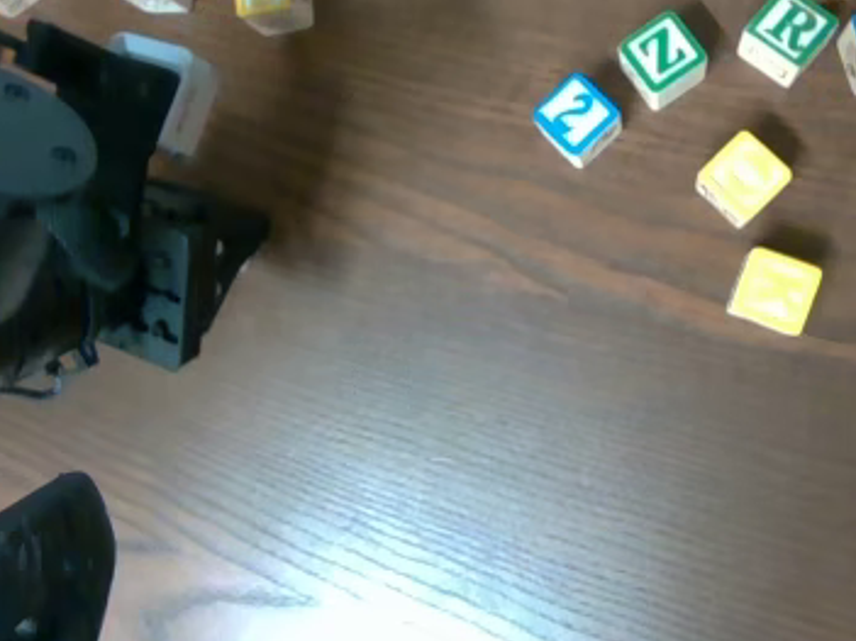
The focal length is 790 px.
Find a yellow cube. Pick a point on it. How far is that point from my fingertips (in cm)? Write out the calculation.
Where the fingertips would meet: at (480, 515), depth ≈ 9.5 cm
Yellow cube: at (779, 281), depth ≈ 33.7 cm
Ahead = object depth − fingertip depth = 33.7 − 9.5 = 24.2 cm
Right of the fingertips ≈ 12.7 cm
Down from the fingertips ≈ -1.1 cm
Straight-line distance = √(ahead² + right² + down²) = √(24.2² + 12.7² + (-1.1)²) = 27.4 cm
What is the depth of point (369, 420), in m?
0.399
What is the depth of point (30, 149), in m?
0.228
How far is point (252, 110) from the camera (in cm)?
43.5
